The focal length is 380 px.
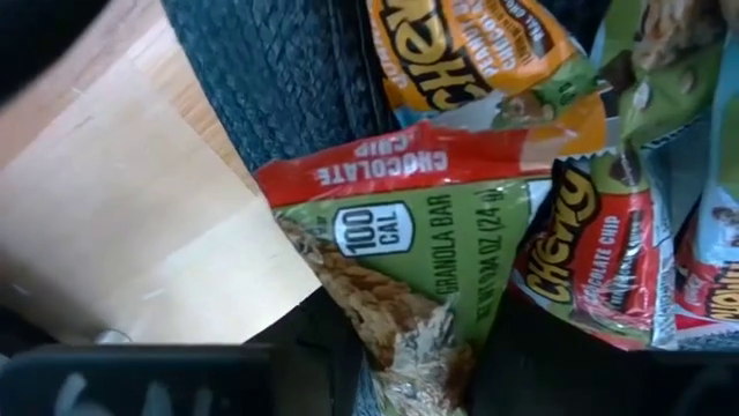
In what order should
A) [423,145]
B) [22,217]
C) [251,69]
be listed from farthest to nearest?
1. [22,217]
2. [251,69]
3. [423,145]

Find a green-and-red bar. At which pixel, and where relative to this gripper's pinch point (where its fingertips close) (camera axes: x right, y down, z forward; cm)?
(422, 272), offset (-0.1, -0.8, -4.2)

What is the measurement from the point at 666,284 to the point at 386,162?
0.252ft

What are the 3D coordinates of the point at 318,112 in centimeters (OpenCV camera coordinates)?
(-1.3, -2.3, 8.6)

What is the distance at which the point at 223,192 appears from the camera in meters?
0.11

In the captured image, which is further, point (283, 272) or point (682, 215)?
point (283, 272)

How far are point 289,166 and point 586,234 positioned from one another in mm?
66

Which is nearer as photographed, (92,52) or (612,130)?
(612,130)

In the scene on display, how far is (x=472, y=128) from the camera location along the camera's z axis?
0.07 m

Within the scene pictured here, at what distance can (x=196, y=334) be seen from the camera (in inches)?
5.79

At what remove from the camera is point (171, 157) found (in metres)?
0.11

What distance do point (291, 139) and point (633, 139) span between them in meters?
0.07

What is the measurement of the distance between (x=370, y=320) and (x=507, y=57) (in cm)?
5.3

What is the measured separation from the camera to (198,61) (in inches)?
3.30

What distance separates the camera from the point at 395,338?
7.0cm

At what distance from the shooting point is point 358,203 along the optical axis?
6.4 cm

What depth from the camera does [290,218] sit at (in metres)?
0.07

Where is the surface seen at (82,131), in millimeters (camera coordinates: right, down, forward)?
(-83, -23, 105)
